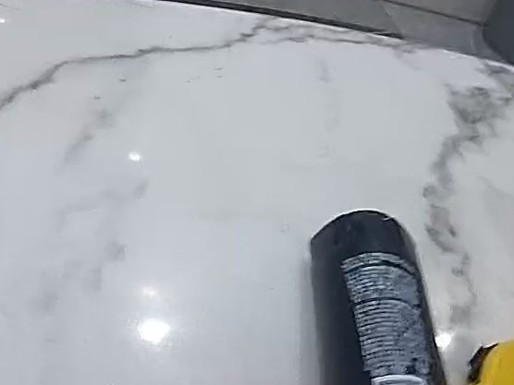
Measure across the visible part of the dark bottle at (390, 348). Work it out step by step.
Real size ≈ 3.8 cm
Edge pixels: (320, 364), (433, 339)
Size in pixels = √((433 − 320)² + (364 − 339)²) = 116 px
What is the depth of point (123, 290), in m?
0.254
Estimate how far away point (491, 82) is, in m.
0.457
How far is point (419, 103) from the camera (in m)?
0.405
